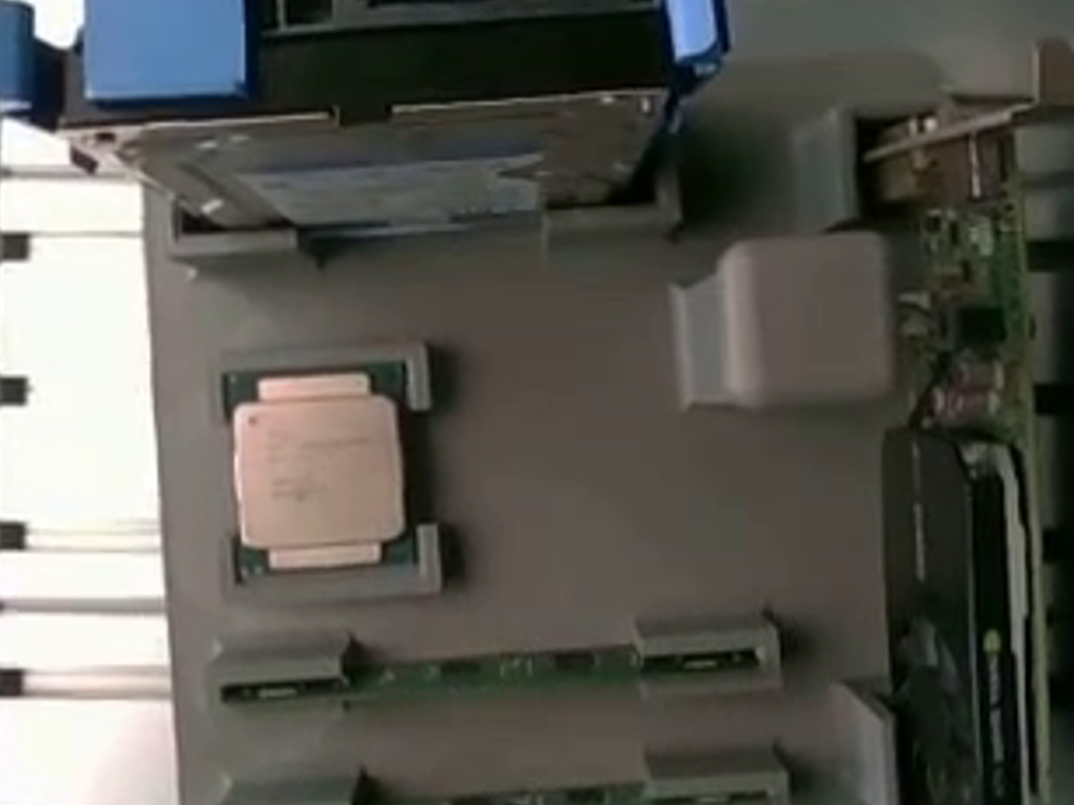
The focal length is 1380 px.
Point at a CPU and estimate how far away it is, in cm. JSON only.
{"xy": [327, 474], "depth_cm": 35.5}
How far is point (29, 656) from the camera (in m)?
0.379
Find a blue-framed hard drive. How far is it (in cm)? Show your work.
Position in the image: (348, 82)
Edge pixels: (9, 114), (702, 85)
Size in the image = √((702 - 9)² + (114 - 85)²) = 694 px
True size ≈ 11.3 cm
Distance from the camera = focal length · true size / size in the image = 1380 · 11.3 / 694 = 22.5 cm
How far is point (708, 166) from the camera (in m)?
0.370
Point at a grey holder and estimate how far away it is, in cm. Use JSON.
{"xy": [554, 488], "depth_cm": 36.8}
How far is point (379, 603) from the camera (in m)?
0.367
